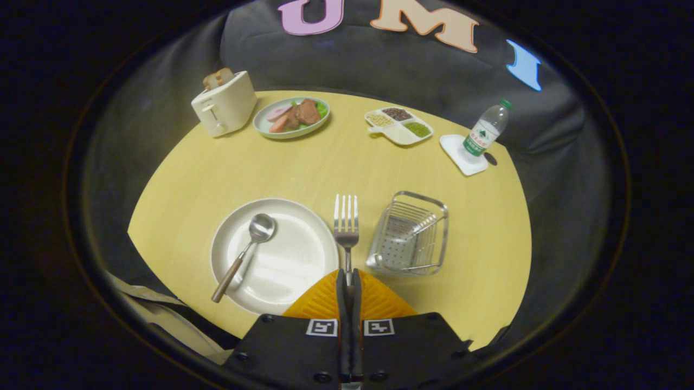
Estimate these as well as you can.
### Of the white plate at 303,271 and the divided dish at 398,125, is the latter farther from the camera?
yes

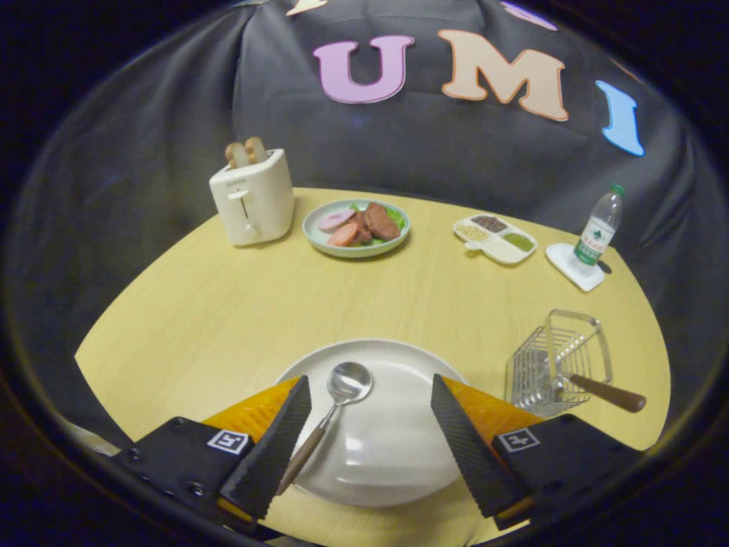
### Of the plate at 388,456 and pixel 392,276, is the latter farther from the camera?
yes

